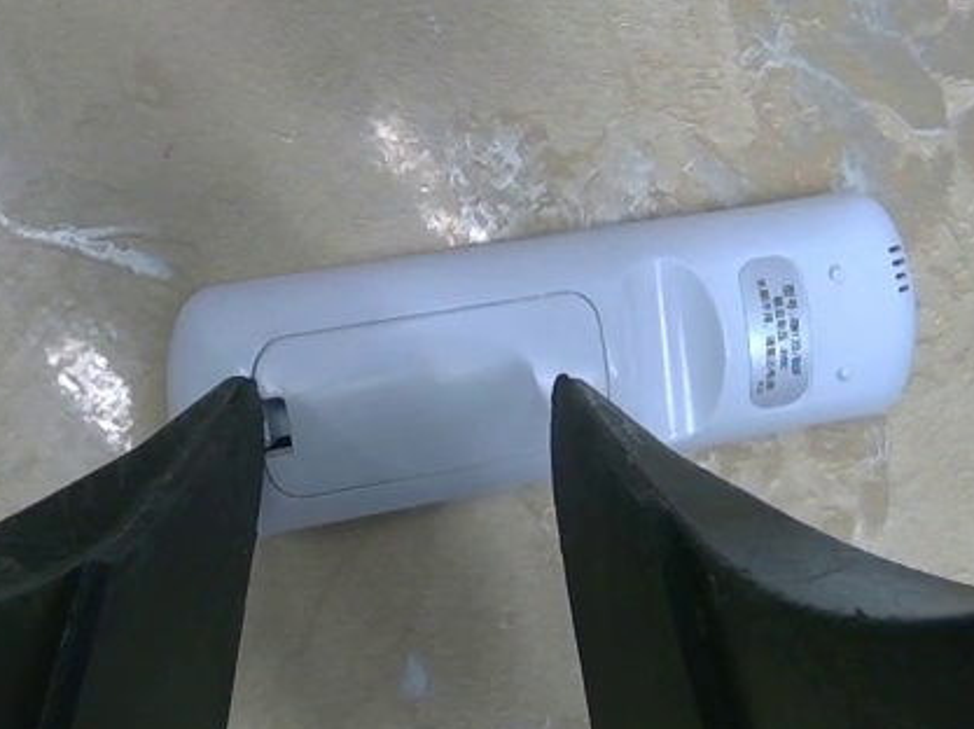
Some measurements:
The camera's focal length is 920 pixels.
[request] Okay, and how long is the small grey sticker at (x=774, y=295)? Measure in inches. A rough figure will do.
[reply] It comes to about 1 in.
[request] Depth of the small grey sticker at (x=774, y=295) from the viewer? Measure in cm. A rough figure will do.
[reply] That's 17 cm.
